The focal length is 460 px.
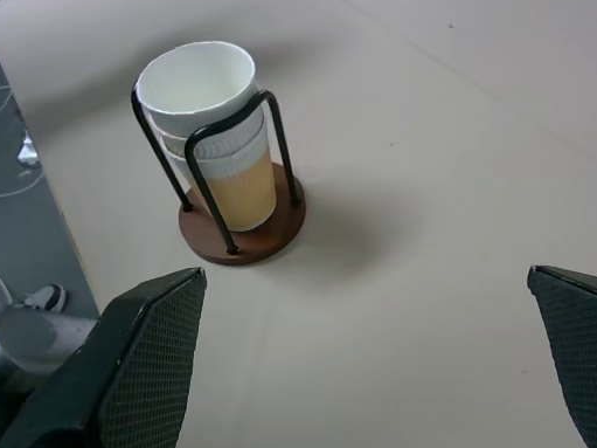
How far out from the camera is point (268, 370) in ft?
0.979

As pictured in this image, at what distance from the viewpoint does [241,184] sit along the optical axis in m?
0.307

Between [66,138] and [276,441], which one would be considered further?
[66,138]

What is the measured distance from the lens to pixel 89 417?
5.7cm

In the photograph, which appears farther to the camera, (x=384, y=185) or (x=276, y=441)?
(x=384, y=185)

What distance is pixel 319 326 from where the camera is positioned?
312mm

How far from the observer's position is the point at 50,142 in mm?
473

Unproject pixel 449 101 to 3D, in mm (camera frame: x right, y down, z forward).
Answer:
(143, -116, 434)

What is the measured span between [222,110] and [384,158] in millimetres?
181

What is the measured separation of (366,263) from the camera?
0.337m

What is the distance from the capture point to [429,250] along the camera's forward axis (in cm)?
33.6

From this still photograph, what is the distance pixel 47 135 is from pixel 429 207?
38.3 cm

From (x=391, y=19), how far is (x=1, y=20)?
1.719 ft

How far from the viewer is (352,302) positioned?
0.320 m

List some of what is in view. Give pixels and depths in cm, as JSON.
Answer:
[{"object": "holder", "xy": [243, 234], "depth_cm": 35.6}]

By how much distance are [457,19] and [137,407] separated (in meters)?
0.557

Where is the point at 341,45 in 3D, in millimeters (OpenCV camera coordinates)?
(48, -195, 510)

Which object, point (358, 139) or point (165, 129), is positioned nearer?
point (165, 129)
